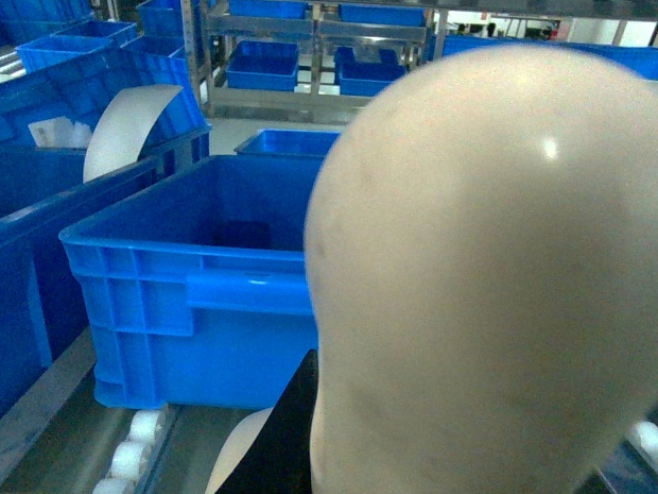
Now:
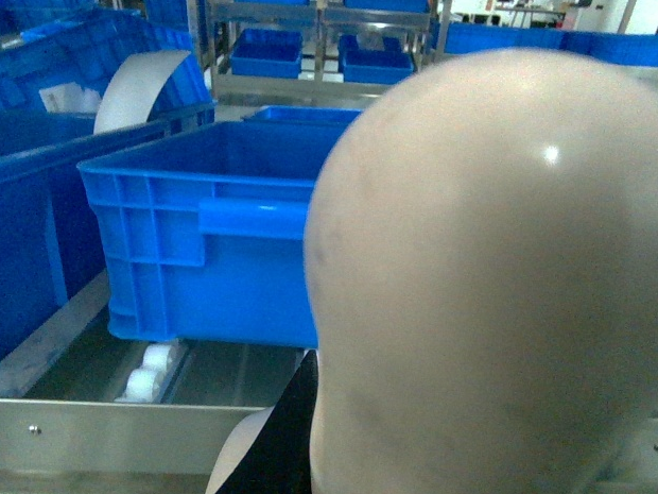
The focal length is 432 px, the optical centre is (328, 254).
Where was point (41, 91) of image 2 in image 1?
[31, 125]
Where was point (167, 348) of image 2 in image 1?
[155, 416]
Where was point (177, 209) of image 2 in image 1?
[164, 281]
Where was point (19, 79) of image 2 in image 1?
[8, 113]
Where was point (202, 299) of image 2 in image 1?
[191, 366]
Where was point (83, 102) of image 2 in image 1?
[73, 136]
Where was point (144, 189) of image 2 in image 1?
[129, 260]
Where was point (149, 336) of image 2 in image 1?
[136, 403]
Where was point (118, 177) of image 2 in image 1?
[101, 249]
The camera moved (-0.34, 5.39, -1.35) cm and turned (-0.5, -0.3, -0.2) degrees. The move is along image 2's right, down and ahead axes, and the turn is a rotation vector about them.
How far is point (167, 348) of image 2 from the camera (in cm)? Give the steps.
In image 1: (155, 416)
Lens distortion: small
With the camera's turn undone = (155, 416) rotated by (0.5, 0.3, 0.2) degrees = (158, 411)
Parallax in y = 411 - 348 = 63 px
Pixels from centre = 411 - 254 = 157 px
Depth = (focal length * move down - pixels from centre * move ahead) / parallax = (432 * 5.39 - 157 * (-1.35)) / 63 = (2328.48 - (-211.95)) / 63 = 2540.43 / 63 = 40.3 cm
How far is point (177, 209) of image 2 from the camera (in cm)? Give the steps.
In image 1: (164, 281)
Lens distortion: small
With the camera's turn undone = (164, 281) rotated by (0.5, 0.3, 0.2) degrees = (167, 277)
Parallax in y = 277 - 209 = 68 px
Pixels from centre = 277 - 254 = 23 px
Depth = (focal length * move down - pixels from centre * move ahead) / parallax = (432 * 5.39 - 23 * (-1.35)) / 68 = (2328.48 - (-31.05)) / 68 = 2359.53 / 68 = 34.7 cm
